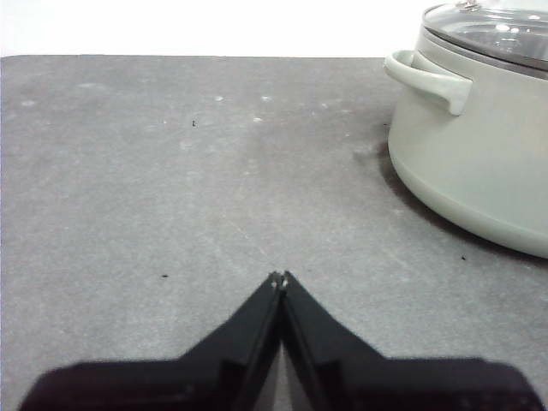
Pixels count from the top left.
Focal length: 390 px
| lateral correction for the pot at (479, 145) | right |
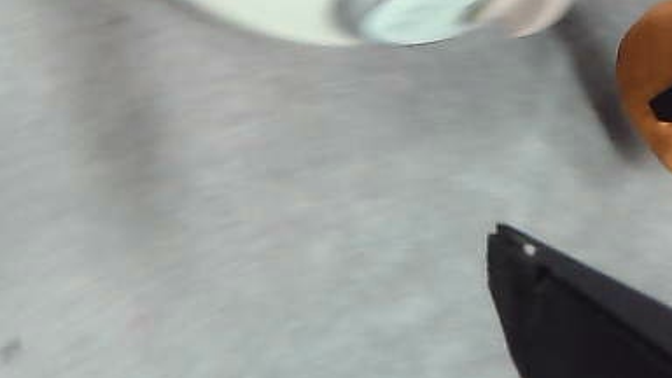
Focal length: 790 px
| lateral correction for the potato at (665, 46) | right |
